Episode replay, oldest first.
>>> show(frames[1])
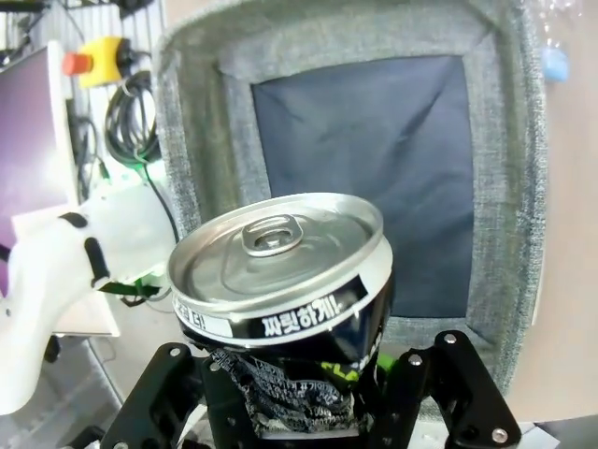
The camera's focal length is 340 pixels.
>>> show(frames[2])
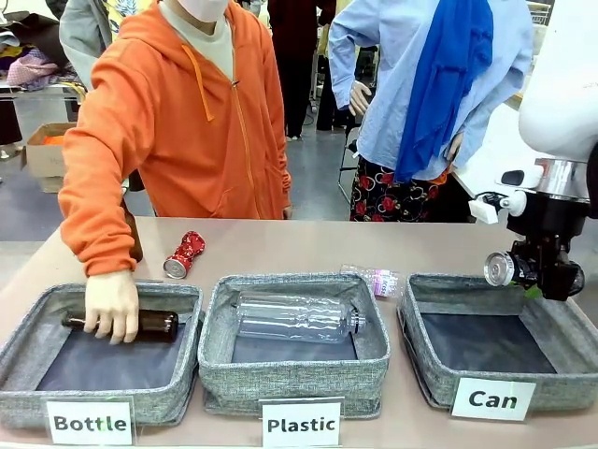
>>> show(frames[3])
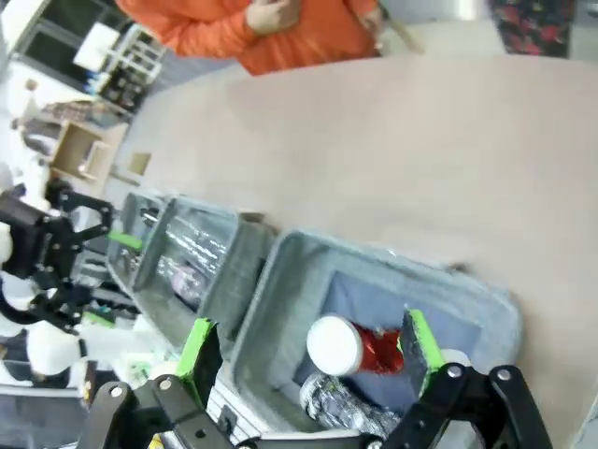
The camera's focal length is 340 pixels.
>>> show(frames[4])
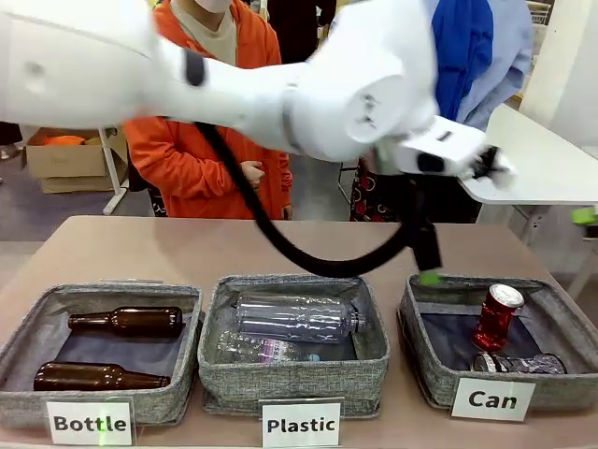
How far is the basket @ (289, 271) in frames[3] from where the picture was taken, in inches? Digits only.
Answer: 17.0
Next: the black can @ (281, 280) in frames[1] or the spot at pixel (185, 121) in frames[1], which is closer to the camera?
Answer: black can @ (281, 280) in frames[1]
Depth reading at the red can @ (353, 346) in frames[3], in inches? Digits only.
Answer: 10.3
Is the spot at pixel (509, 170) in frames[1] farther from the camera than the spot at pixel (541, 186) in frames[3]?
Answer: no
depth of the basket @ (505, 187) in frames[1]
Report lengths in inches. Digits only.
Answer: 7.9
